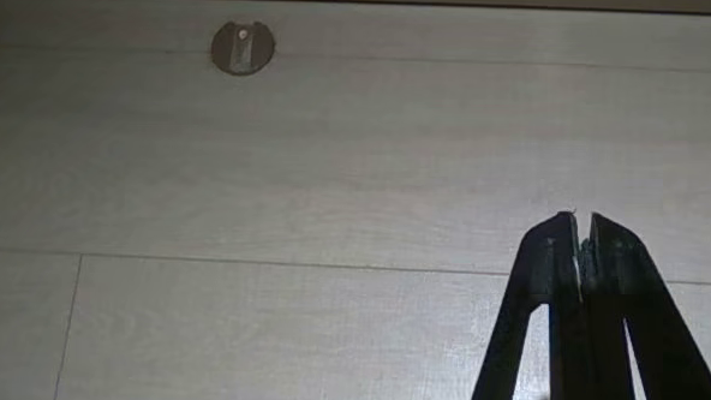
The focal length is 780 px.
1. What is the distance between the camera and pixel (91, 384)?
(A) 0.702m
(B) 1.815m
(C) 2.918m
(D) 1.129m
A
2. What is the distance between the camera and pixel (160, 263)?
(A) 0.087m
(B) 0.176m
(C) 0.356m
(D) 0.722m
D
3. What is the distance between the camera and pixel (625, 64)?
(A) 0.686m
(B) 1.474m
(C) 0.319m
A
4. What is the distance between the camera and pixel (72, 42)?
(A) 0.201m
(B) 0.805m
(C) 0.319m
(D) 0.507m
B
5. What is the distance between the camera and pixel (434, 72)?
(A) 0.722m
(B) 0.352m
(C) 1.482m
A
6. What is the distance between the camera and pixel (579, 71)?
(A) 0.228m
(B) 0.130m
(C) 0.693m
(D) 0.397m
C
